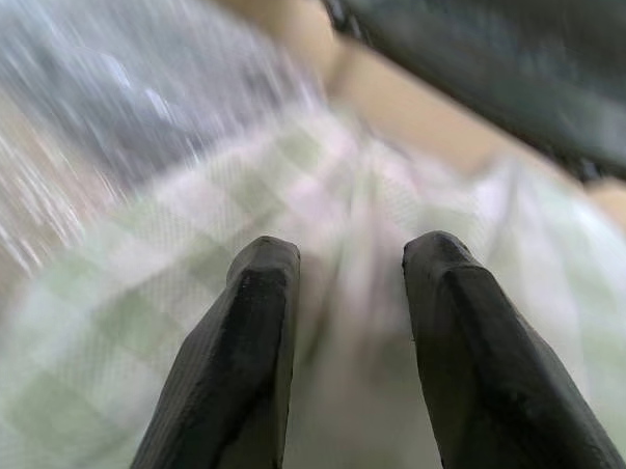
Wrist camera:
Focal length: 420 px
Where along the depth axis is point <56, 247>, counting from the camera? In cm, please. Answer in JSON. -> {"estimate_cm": 10}
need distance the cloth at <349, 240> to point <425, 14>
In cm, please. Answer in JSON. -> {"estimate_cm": 34}
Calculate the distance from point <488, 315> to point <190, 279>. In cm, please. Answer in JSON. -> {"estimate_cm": 6}
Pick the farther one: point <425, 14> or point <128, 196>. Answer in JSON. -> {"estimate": "point <425, 14>"}
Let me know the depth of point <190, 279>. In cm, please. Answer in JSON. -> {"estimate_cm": 10}
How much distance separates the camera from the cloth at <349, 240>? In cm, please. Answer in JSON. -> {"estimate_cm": 11}
